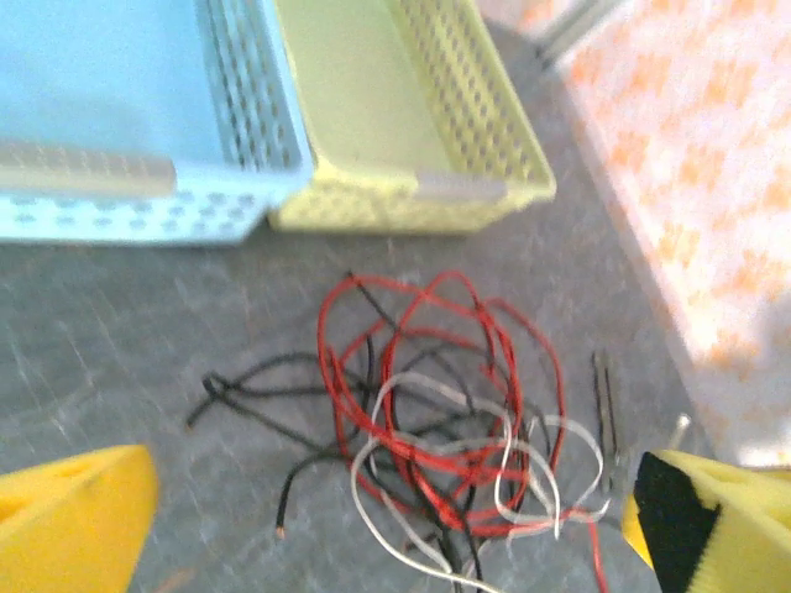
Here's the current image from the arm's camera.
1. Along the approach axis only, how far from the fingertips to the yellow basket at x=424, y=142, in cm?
38.0 cm.
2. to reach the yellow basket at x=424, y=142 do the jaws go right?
Yes.
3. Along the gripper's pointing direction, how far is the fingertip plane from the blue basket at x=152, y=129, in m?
0.227 m.
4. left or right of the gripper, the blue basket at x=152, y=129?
Left.
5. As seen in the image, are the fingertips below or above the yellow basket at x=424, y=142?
Below.
